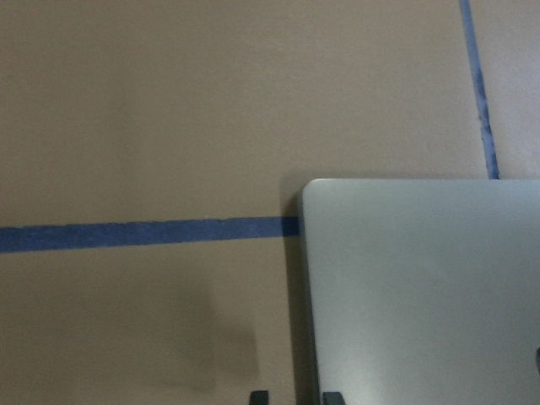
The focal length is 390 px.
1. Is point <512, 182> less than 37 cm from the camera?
yes
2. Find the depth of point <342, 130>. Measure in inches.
8.3
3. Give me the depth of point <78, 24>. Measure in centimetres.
17.6
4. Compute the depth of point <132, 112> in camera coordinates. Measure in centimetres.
17.7
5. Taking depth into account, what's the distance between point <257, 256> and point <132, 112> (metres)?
0.087
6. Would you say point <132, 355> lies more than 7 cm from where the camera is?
yes
